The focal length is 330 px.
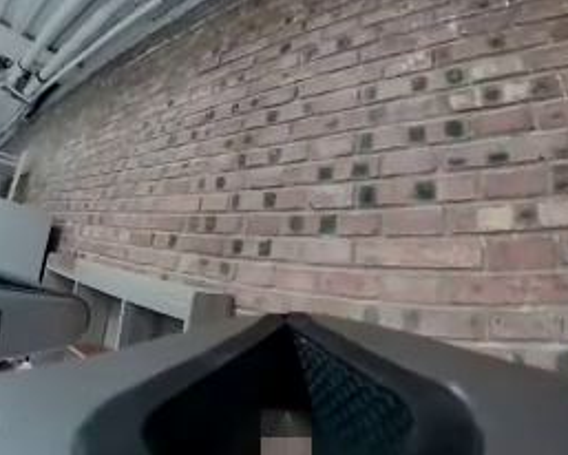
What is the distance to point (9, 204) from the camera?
4.174ft

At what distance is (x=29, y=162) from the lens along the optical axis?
7.646 ft

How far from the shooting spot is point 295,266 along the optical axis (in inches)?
28.41

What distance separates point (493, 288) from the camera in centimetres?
49.5

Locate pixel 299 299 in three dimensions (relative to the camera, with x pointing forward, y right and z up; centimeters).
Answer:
(70.0, 3.2, -14.9)

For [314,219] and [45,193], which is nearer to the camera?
[314,219]

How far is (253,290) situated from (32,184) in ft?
7.421

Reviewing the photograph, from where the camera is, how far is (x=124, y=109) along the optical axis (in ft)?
4.621

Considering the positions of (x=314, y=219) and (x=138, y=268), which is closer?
(x=314, y=219)

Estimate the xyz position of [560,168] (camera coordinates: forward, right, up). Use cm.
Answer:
(45.2, 45.5, 7.5)

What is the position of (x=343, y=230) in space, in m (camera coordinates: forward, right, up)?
(0.670, 0.120, -0.008)

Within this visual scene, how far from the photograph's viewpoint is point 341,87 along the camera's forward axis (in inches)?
28.79

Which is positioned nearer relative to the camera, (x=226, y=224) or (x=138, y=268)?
(x=226, y=224)

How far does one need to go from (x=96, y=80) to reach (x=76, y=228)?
1.037m

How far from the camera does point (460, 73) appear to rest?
0.569m

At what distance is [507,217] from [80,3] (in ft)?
6.097

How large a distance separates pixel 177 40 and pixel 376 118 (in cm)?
107.8

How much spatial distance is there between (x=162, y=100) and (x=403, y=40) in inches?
37.53

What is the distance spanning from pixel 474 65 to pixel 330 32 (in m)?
0.402

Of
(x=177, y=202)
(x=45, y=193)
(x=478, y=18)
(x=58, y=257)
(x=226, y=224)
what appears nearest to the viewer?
(x=478, y=18)

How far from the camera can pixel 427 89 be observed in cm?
60.7

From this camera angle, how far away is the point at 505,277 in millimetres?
488

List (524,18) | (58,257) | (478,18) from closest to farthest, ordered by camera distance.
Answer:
(524,18) → (478,18) → (58,257)
